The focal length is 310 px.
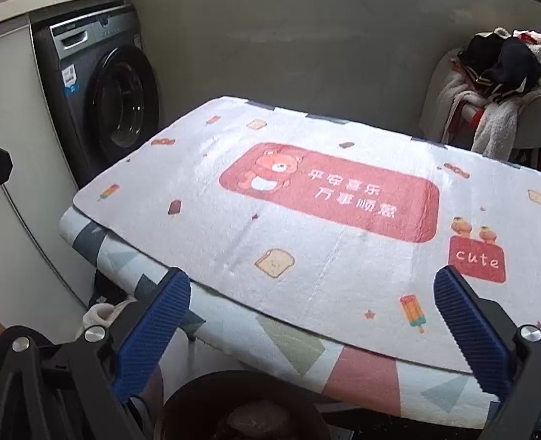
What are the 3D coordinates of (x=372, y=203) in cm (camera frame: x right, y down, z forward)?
(16.3, -2.6, 47.0)

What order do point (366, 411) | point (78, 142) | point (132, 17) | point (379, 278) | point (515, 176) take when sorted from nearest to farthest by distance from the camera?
point (379, 278)
point (515, 176)
point (366, 411)
point (78, 142)
point (132, 17)

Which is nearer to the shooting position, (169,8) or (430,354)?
(430,354)

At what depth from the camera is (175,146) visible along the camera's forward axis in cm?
63.6

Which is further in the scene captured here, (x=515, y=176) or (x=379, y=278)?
(x=515, y=176)

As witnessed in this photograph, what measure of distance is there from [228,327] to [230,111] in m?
0.59

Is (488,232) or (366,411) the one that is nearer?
(488,232)

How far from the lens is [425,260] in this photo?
37.3 cm

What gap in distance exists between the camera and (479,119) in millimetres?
873

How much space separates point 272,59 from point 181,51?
410 mm

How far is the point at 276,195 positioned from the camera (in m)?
0.50

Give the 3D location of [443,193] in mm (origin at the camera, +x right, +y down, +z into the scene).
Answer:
(302, -41, 473)

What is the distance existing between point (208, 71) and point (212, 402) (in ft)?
4.04

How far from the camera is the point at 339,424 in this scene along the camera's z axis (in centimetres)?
61.9

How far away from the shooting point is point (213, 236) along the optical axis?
439mm

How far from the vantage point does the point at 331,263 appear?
388 mm

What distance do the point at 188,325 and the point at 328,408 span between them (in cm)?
52.6

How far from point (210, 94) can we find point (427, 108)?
100.7cm

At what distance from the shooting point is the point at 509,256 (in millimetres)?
351

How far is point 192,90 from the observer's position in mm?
1274

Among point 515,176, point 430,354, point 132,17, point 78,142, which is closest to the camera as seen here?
point 430,354

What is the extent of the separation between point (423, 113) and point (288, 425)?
4.490ft

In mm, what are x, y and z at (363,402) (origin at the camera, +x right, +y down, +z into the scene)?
(87, 190, 262)
